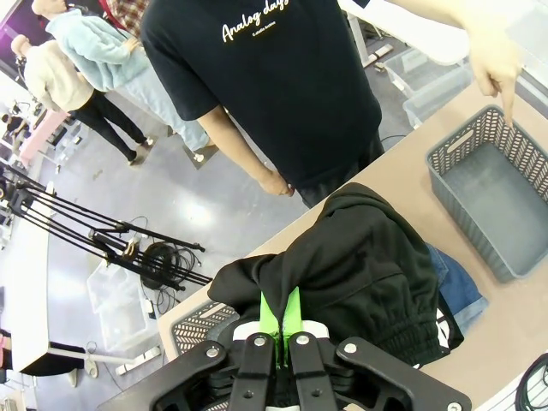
Please estimate how far pixel (24, 197) lies from pixel (408, 77). Use metres.
2.318
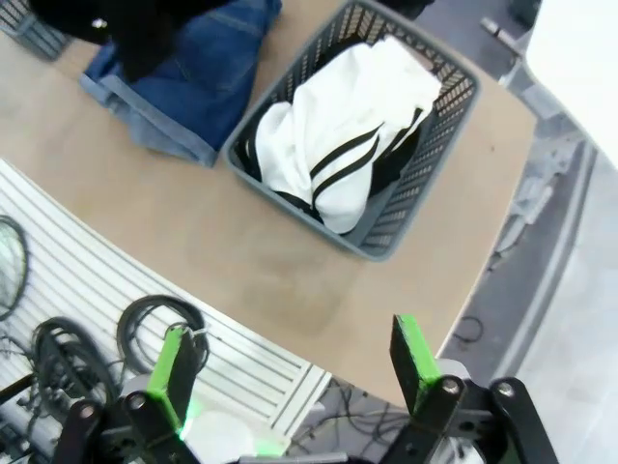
Please estimate how far pixel (466, 136) lies from pixel (346, 162). Use metres.
0.296
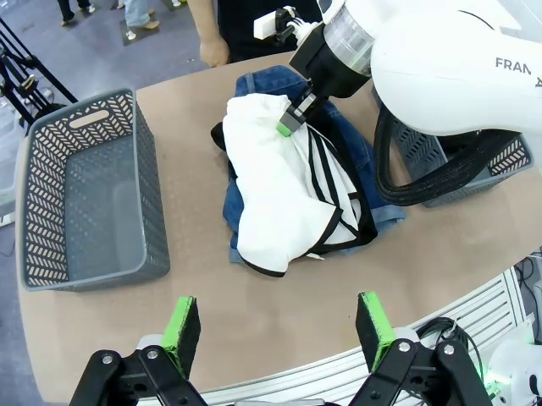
Please estimate how far pixel (148, 304) lies from the white garment near (279, 194). Use metres.
0.276
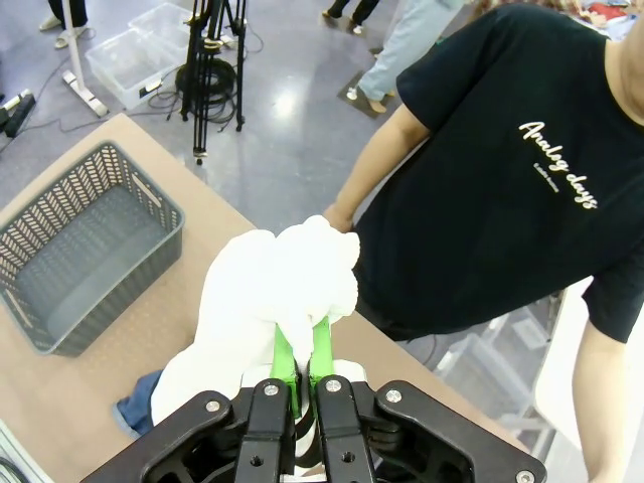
Please estimate how far pixel (202, 435) lies from pixel (147, 202). Use metres.
0.587
